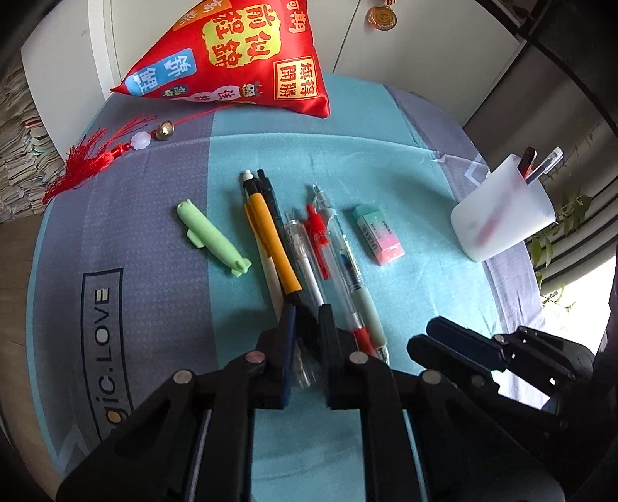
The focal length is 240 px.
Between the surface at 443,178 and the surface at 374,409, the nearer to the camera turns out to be the surface at 374,409.
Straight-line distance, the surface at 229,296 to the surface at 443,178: 25.4 centimeters.
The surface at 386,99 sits 29.0 centimeters from the camera.
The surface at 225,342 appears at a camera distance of 12.4 centimeters.
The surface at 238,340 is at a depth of 12.7 centimeters.
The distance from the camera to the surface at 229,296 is 13.6 centimeters.
